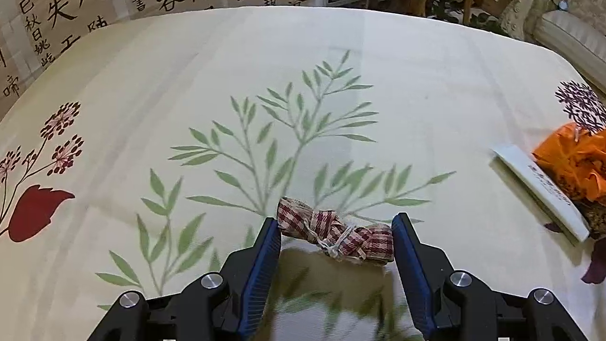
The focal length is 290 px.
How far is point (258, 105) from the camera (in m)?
0.201
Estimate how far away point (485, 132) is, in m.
0.195
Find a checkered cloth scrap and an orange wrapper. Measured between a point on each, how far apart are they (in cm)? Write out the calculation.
Checkered cloth scrap: at (322, 228), depth ≈ 11.8 cm
Orange wrapper: at (577, 158), depth ≈ 14.3 cm
Gap across the image ≈ 16.8 cm
Depth gap = 14.3 − 11.8 = 2.5 cm
Straight-line distance = √(gap across the image² + depth gap²) = √(16.8² + 2.5²) = 17.0 cm
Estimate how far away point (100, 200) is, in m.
0.138
